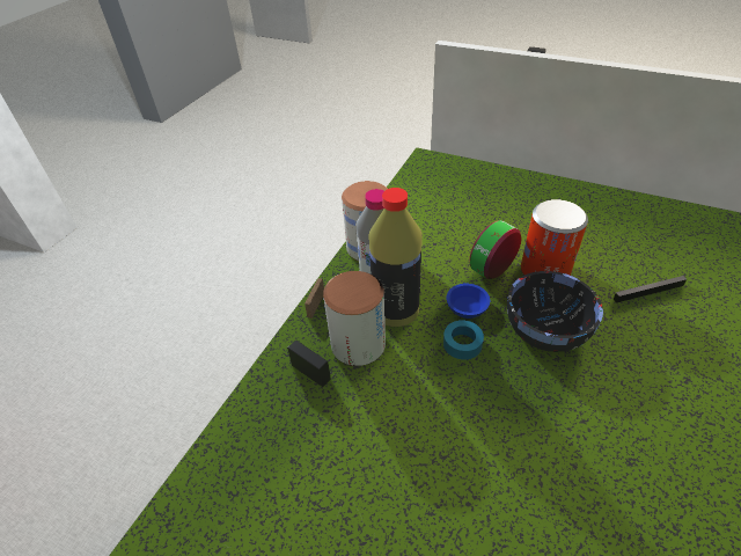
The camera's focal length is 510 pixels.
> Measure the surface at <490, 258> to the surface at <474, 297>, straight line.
6.3cm
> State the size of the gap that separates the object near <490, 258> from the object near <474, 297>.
1.8cm
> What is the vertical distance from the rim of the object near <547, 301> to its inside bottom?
4.9cm
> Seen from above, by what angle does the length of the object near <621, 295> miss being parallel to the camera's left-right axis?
15°
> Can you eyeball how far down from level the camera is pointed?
45°
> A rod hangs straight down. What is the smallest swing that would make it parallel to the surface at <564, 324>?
90°
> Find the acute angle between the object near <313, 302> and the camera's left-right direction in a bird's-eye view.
73°
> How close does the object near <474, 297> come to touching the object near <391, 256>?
3.8cm
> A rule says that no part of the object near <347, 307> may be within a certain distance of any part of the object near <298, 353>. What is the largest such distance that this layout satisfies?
2.7cm
